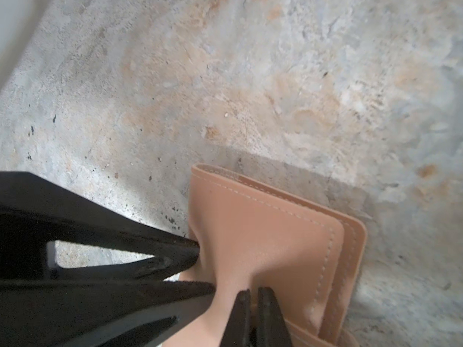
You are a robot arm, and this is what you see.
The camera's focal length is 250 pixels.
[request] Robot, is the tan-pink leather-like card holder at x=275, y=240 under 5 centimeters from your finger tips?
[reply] Yes
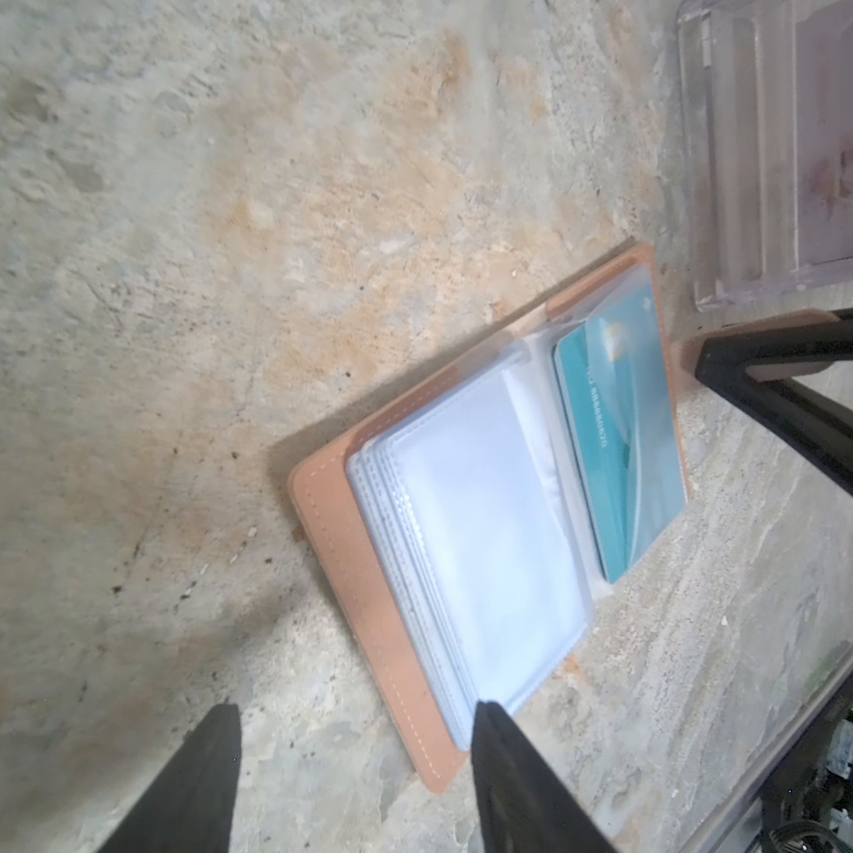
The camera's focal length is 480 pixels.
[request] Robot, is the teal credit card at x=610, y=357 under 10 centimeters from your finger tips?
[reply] No
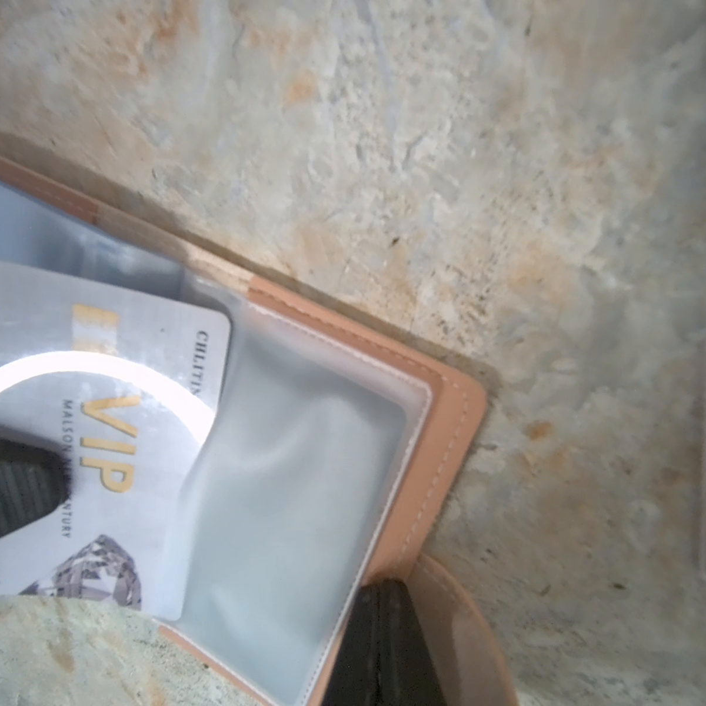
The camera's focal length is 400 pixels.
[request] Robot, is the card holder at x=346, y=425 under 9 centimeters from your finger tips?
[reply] Yes
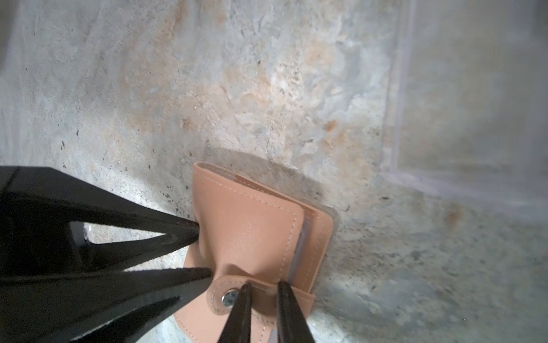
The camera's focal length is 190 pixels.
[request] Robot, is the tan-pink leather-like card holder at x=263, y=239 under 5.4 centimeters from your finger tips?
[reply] Yes
